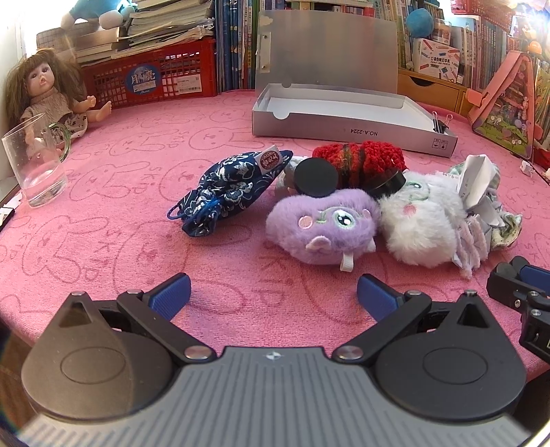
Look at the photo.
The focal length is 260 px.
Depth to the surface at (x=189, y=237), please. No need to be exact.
8 inches
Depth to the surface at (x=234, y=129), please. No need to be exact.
14 inches
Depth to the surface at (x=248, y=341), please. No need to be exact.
5 inches
